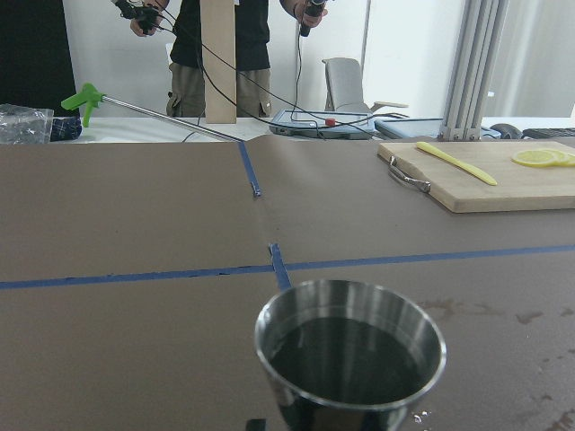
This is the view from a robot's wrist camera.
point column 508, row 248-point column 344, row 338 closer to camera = point column 344, row 338
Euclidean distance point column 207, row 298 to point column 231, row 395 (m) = 0.093
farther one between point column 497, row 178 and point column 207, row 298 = point column 497, row 178
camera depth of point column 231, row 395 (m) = 0.233
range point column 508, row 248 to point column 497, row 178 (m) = 0.164
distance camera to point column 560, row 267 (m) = 0.371
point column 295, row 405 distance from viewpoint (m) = 0.097
